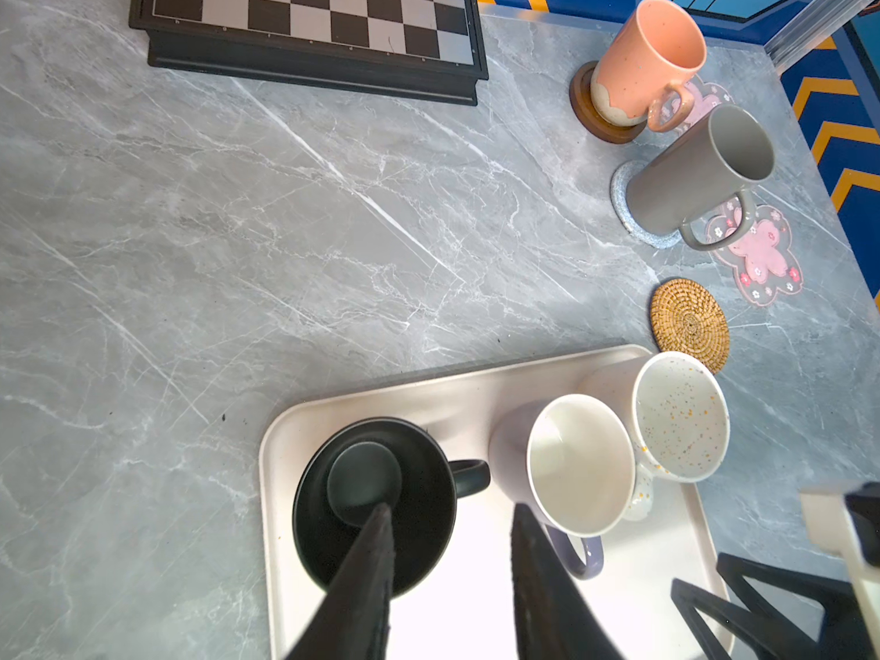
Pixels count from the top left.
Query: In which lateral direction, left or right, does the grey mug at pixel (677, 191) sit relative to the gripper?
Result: right
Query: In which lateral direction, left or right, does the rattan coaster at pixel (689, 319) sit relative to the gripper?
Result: right
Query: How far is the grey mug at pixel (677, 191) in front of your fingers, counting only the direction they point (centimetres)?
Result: about 34.3 centimetres
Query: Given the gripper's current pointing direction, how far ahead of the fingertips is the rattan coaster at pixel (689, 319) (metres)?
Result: about 0.324 metres
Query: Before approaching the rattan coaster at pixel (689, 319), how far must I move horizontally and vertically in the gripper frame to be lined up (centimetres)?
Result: 27.4 centimetres right, 12.5 centimetres down
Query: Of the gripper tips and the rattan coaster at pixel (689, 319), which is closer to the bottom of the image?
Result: the gripper tips
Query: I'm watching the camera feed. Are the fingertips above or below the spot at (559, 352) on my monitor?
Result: below
